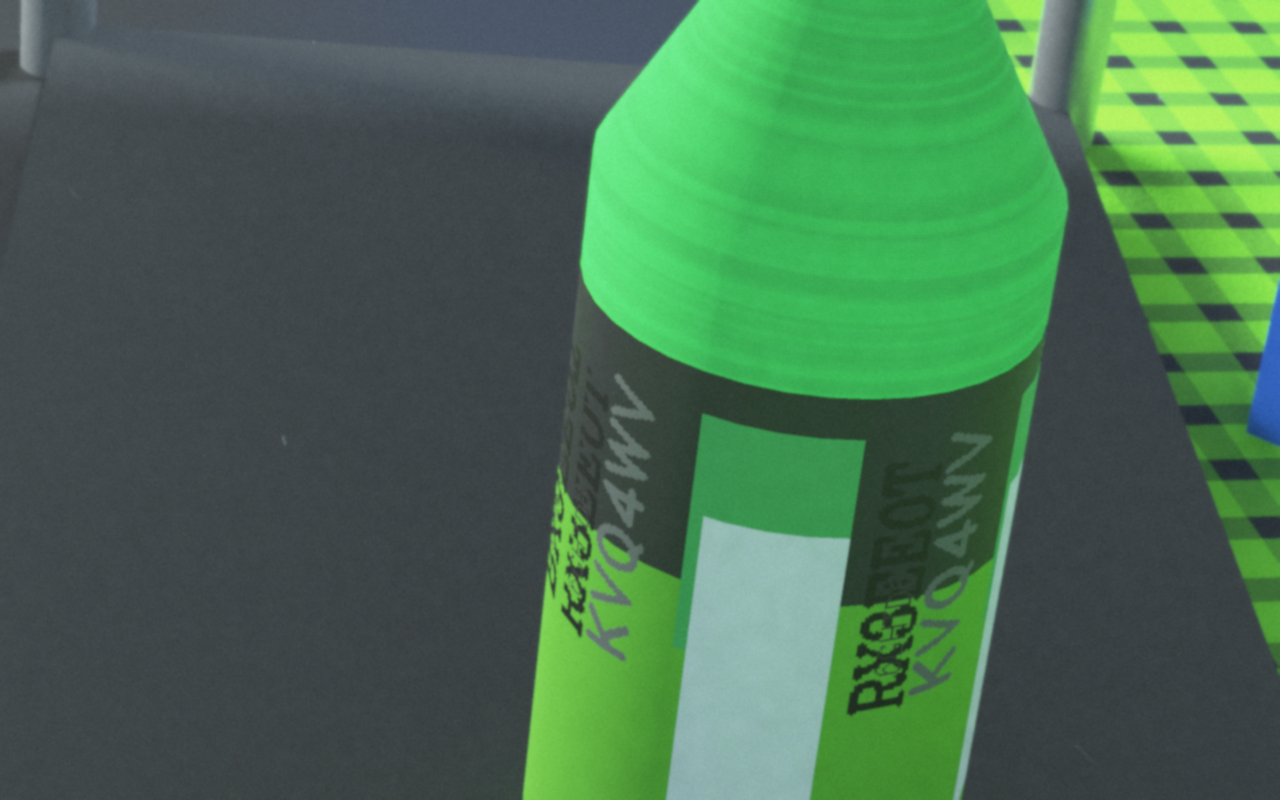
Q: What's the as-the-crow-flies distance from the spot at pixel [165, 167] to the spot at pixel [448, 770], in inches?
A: 8.8
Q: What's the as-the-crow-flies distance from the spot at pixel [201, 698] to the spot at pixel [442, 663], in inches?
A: 1.7
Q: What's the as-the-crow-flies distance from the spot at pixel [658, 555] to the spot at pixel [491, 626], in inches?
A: 4.9
